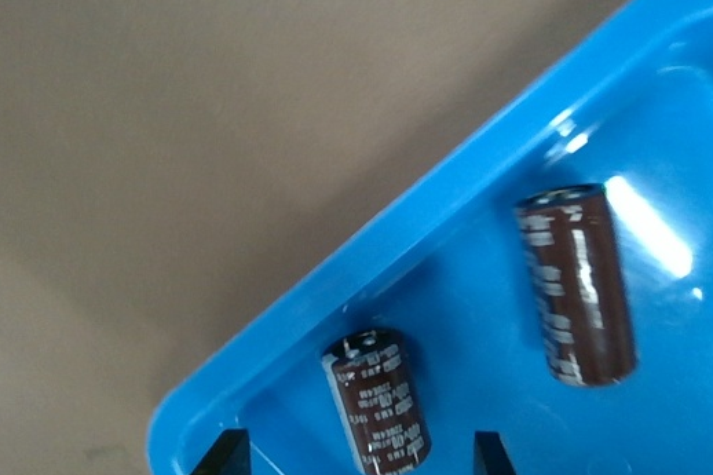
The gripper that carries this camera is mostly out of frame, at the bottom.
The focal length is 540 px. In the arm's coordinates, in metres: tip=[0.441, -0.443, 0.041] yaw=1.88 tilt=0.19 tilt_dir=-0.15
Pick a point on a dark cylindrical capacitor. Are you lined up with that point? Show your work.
Dark cylindrical capacitor: pixel (366, 364)
Spot straight below the gripper: (368, 437)
Gap right in the image ≈ 0.000 m
Gap up in the image ≈ 0.027 m
Image right, in the arm's axes = (cos(yaw), sin(yaw)) = (cos(1.88), sin(1.88)) = (-0.304, 0.953)
Image up, in the arm's axes = (-sin(yaw), cos(yaw)) = (-0.953, -0.304)
Move = gap right × image right + gap up × image up = 0.000 × (-0.304, 0.953) + 0.027 × (-0.953, -0.304) = (-0.026, -0.008) m
Goal = tip + move = (0.441, -0.443) + (-0.026, -0.008) = (0.415, -0.451) m
Length of the move = √((-0.026)² + (-0.008)²) = 0.027 m
Lined up (within 0.02 m)? 0.027 ≥ 0.02, so no
